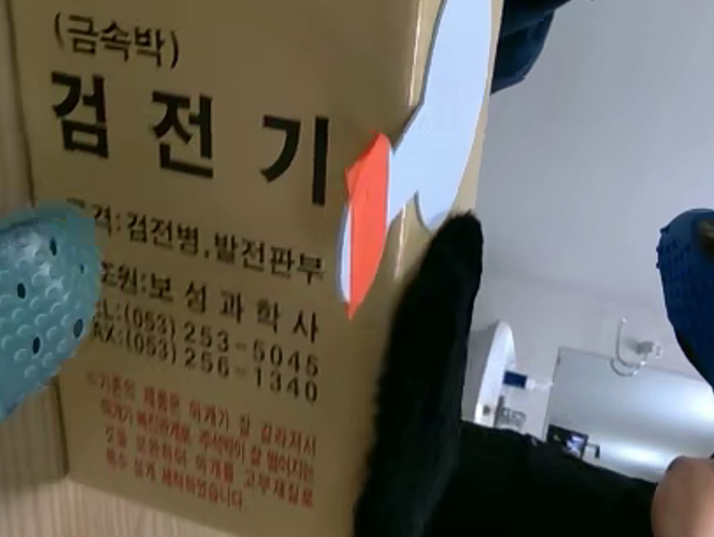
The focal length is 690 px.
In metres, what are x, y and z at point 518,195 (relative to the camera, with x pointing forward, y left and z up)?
(1.893, -0.455, 0.204)

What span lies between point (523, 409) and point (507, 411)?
6.0cm

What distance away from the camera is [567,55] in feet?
4.261

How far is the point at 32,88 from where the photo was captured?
0.172m

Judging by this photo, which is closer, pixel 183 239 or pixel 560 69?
pixel 183 239

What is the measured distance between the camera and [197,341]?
18.8 cm

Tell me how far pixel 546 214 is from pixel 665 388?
0.894 m

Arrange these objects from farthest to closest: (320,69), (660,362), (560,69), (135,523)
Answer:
(660,362)
(560,69)
(135,523)
(320,69)

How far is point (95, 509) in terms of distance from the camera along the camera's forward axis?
0.833 ft

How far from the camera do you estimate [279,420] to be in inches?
7.38

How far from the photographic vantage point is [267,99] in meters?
0.149

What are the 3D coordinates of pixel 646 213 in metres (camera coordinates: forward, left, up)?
(1.744, -0.768, 0.144)

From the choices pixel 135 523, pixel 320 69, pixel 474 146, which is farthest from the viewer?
pixel 135 523

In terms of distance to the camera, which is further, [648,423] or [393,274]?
[648,423]

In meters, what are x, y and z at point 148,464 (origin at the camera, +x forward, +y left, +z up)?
(0.216, 0.061, -0.057)

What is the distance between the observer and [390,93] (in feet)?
0.456

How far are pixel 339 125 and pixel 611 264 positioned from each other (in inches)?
82.97

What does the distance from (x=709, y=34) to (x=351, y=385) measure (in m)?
1.211

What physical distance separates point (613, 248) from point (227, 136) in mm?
1998

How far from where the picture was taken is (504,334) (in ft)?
7.202

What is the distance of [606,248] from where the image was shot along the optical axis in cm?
200.6

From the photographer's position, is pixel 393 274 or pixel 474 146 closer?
pixel 393 274

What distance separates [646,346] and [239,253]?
2408 mm
